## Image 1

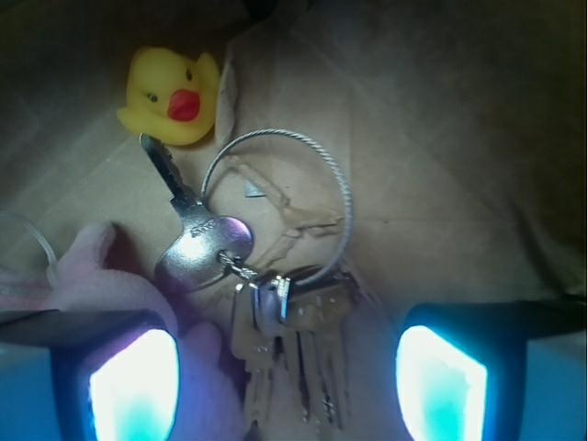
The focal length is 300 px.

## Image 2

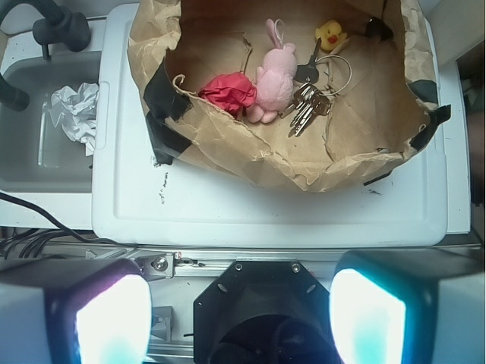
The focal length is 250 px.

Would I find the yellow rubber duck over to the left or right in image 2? right
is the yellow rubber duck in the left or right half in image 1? left
